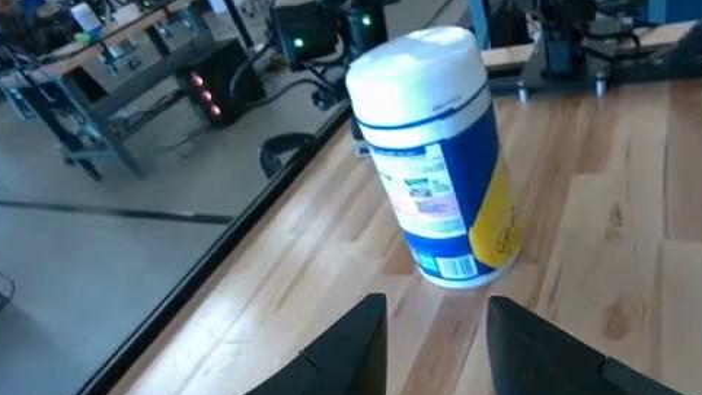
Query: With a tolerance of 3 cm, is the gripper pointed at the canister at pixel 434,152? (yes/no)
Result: Yes
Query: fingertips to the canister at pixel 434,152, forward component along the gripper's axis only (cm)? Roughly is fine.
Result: Around 26 cm to go.
